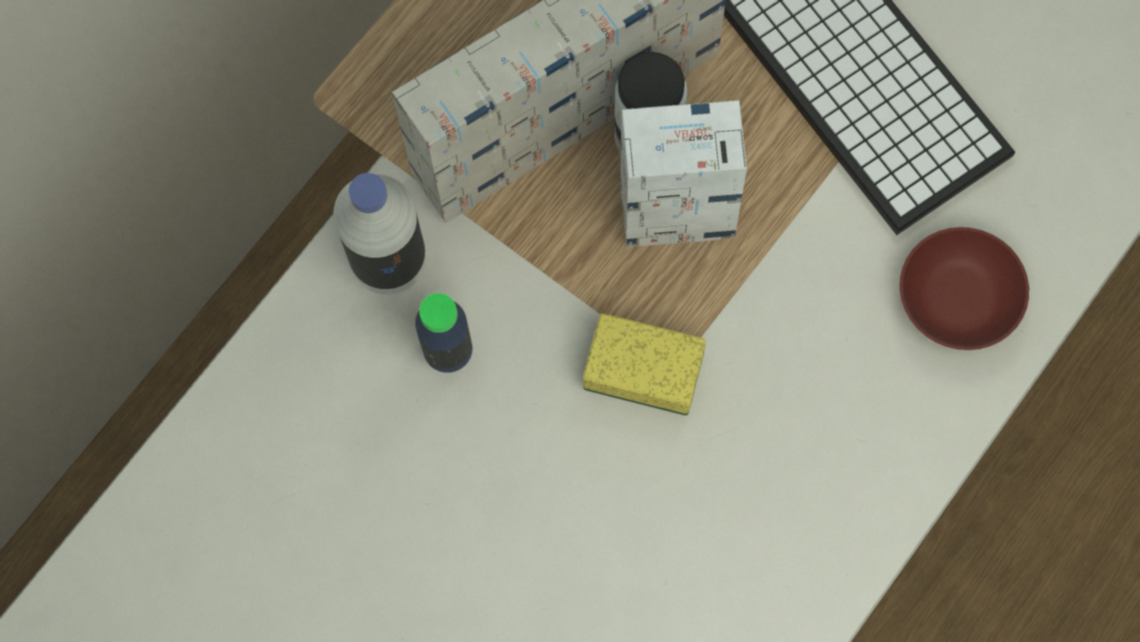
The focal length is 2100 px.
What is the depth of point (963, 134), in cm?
185.1
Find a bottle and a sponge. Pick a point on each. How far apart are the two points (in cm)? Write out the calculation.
Bottle: at (444, 333), depth ≈ 172.6 cm
Sponge: at (643, 364), depth ≈ 177.4 cm
Offset across the image ≈ 16.8 cm
Depth offset = 177.4 - 172.6 = 4.8 cm
Straight-line distance = √(offset across the image² + depth offset²) = √(16.8² + 4.8²) = 17.5 cm
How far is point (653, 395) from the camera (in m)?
1.767
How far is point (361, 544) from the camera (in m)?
1.771
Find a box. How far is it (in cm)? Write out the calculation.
Position in the image: (681, 173)
Edges: (621, 178), (746, 168)
Size in pixels = √((746 - 621)² + (178 - 168)²) = 125 px
Real size ≈ 10.0 cm
Distance = focal length × real size / size in pixels = 2100 × 10.0 / 125 = 168.0 cm
